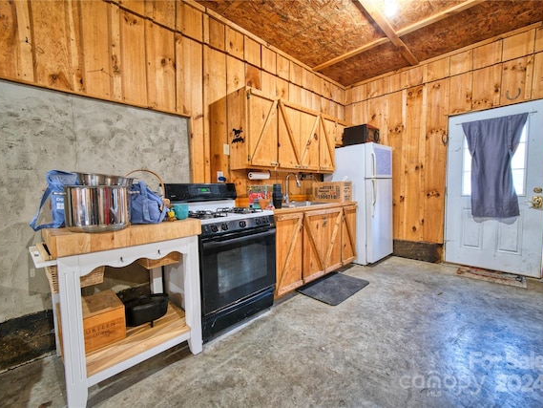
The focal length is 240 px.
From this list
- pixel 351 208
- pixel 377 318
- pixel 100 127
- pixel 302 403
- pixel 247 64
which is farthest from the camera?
pixel 351 208

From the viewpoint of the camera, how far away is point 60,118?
1789mm

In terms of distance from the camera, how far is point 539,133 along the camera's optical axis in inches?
125

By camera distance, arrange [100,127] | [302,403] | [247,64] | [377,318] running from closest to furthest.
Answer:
1. [302,403]
2. [100,127]
3. [377,318]
4. [247,64]

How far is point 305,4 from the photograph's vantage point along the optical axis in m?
2.58

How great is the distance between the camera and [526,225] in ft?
10.8

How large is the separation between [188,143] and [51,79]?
113 centimetres

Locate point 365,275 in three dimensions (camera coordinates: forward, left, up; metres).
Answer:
(3.42, -1.29, -0.99)

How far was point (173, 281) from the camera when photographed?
81.8 inches

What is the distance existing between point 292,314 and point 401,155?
3.30m

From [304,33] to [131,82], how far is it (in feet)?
7.23

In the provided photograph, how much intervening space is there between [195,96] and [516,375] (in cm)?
343

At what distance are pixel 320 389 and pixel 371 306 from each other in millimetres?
1279

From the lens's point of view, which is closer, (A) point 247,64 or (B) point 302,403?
(B) point 302,403

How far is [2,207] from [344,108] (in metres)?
4.97

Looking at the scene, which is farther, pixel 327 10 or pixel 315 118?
pixel 315 118

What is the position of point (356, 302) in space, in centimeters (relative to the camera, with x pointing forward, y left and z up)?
(265, -90, -105)

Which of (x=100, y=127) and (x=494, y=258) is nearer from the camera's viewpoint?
(x=100, y=127)

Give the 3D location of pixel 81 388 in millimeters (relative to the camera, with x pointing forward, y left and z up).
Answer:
(1303, 1048, -1015)

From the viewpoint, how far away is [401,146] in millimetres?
4218

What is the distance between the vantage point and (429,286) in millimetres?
3070

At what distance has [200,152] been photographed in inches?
103

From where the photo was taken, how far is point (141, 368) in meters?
1.68
